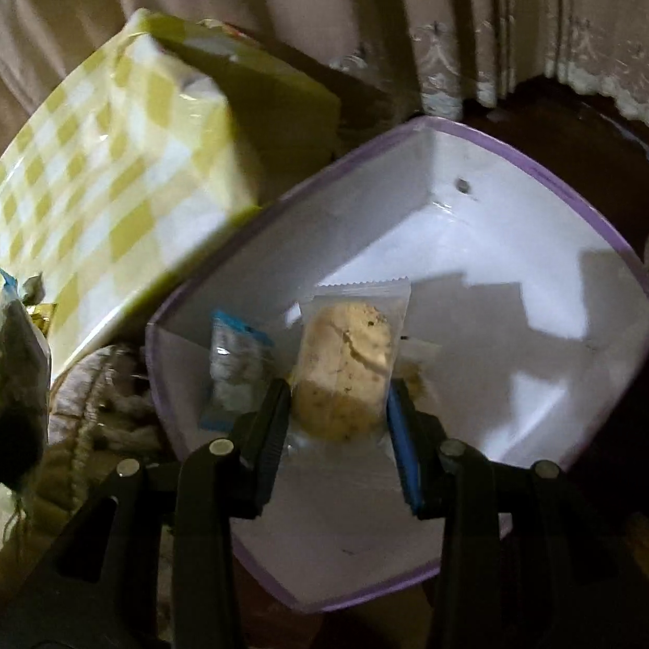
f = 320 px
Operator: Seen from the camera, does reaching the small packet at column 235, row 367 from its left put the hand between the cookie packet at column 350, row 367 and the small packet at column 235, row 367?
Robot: no
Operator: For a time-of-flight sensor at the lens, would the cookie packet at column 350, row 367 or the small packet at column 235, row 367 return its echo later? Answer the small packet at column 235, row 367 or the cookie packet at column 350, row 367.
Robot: the small packet
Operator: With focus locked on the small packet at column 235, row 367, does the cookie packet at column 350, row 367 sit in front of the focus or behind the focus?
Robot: in front of the focus
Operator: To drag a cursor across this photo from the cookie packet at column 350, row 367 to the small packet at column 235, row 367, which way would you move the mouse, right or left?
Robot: left
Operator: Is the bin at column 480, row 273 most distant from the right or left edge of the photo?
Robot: left
